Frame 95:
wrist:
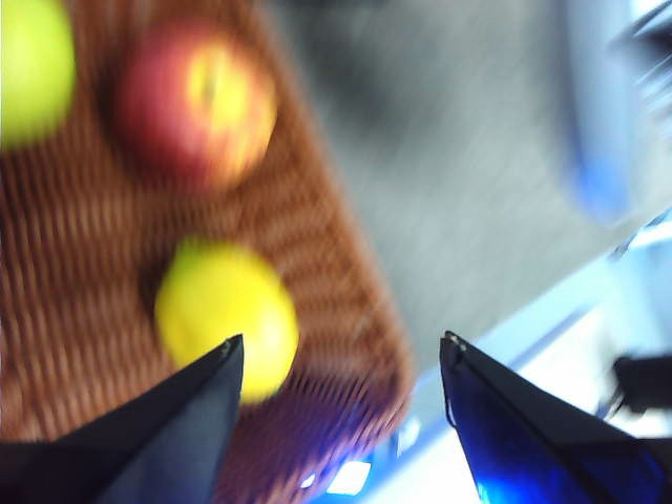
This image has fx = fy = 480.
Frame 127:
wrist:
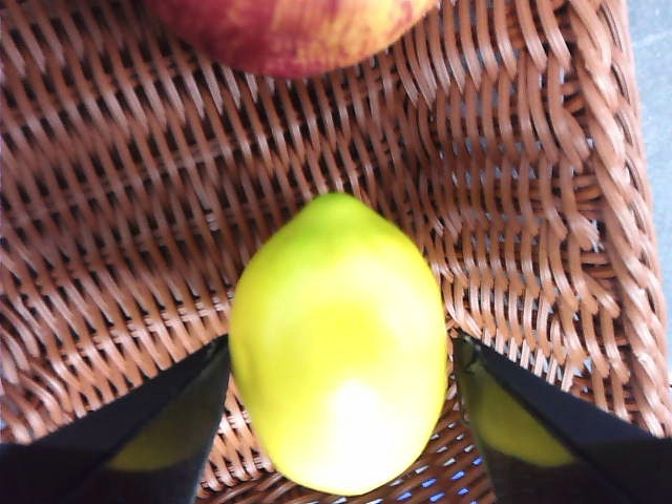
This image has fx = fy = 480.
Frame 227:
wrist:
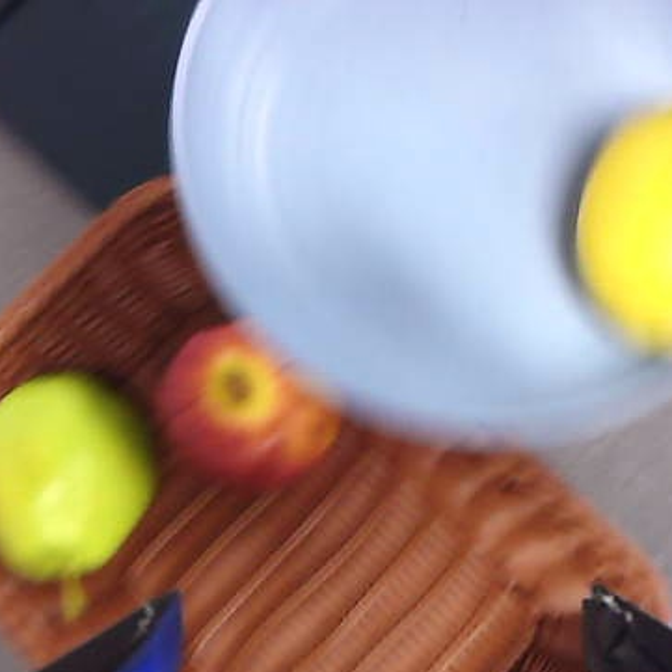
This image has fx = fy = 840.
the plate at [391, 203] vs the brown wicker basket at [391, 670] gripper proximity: the plate
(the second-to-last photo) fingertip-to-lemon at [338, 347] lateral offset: 0.001 metres left
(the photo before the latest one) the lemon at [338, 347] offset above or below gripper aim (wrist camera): 0.015 metres up
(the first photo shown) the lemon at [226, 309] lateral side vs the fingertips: left
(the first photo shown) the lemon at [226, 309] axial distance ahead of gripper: 0.086 metres
